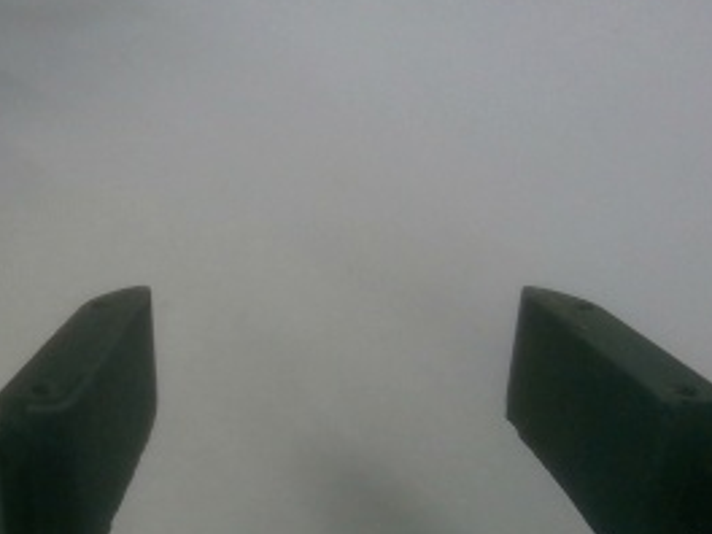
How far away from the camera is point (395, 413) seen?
15.3 cm

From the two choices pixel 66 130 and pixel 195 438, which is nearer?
pixel 195 438

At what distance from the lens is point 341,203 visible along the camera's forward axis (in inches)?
8.05

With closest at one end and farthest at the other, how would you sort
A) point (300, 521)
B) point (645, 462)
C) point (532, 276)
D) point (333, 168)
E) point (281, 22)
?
point (645, 462)
point (300, 521)
point (532, 276)
point (333, 168)
point (281, 22)

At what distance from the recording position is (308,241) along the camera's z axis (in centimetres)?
19.2

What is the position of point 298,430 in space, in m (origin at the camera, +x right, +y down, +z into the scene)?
(-0.015, 0.042, 0.148)

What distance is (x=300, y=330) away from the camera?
0.554 feet

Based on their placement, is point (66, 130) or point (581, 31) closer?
point (66, 130)

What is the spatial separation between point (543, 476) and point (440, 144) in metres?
0.128

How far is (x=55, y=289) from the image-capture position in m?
0.171

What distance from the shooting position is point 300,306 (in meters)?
0.175

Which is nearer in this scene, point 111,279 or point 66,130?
point 111,279

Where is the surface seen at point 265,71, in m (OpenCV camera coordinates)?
(-0.040, -0.086, 0.257)

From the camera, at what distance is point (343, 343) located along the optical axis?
0.167 metres

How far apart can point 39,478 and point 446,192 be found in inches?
6.78

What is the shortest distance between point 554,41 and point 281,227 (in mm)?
169

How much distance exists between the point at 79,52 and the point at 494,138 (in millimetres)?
190

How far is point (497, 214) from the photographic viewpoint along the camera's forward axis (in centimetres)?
20.5

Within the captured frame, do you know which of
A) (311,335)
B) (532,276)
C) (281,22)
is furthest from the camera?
(281,22)

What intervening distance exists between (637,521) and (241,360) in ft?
0.355

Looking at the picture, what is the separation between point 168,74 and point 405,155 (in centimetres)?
11.3

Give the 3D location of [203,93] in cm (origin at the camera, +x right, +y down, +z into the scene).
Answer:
(-6.5, -7.4, 24.4)

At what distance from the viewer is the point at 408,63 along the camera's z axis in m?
0.266
